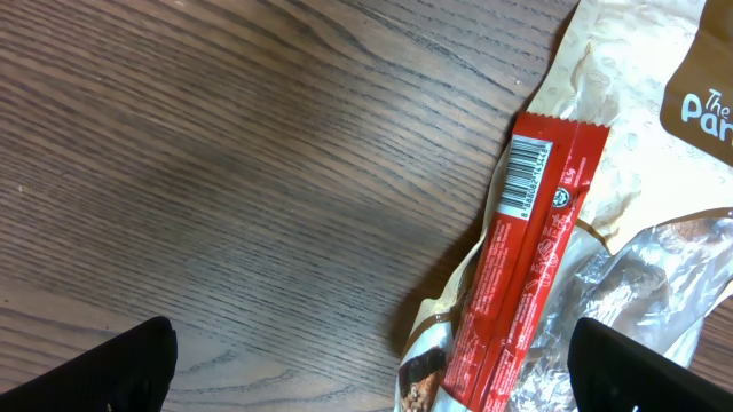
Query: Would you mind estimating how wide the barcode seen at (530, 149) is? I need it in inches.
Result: 0.5 inches
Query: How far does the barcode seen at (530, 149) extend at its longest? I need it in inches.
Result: 1.3 inches
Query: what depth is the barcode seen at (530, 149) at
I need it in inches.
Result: 5.9 inches
